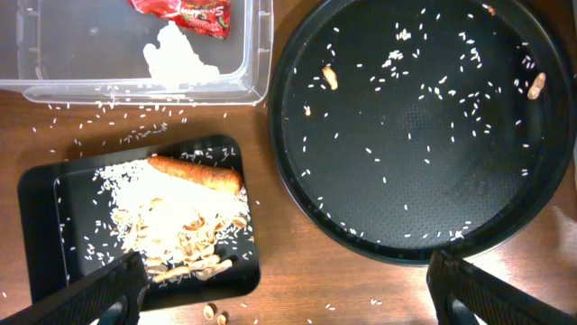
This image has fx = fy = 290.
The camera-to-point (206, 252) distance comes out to 15 inches.
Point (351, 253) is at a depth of 15 inches.
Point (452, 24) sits 14 inches from the camera.
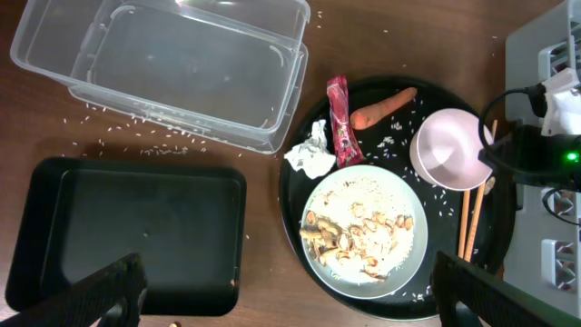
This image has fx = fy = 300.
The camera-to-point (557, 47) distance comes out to 17 inches.
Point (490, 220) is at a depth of 18 inches.
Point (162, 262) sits 16 inches from the camera.
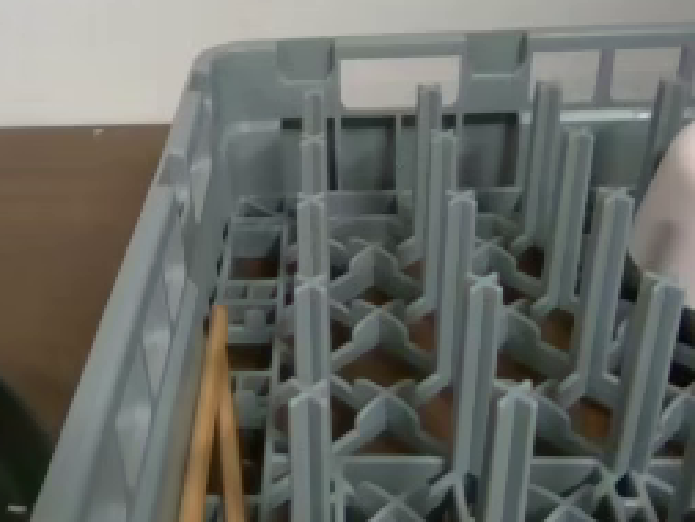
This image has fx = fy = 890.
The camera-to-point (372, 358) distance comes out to 15 inches.
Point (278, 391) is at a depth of 14 inches.
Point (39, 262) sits 19 inches from the camera.
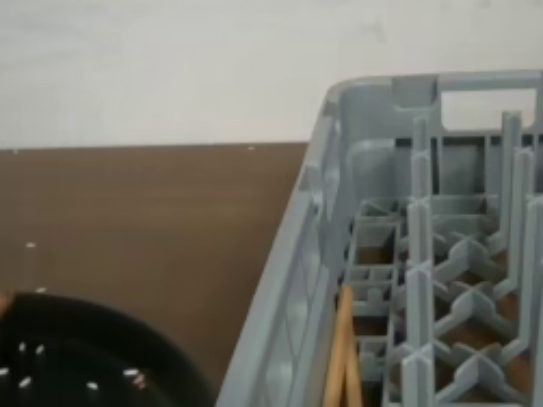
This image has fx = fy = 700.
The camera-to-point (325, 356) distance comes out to 13 inches.
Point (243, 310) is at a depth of 17 inches.
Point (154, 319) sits 17 inches from the camera.
